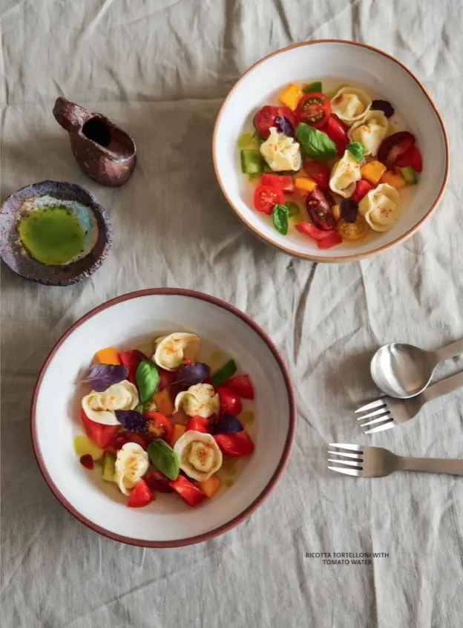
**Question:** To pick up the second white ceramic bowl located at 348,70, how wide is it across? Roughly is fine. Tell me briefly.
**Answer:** The second white ceramic bowl located at 348,70: about 20 cm.

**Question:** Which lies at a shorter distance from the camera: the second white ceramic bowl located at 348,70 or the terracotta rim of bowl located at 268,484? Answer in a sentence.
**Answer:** The terracotta rim of bowl is closer to the camera.

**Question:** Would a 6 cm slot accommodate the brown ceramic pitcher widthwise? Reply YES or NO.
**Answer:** YES

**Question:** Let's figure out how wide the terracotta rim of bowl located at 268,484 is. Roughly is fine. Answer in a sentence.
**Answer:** I'd estimate 20 cm.

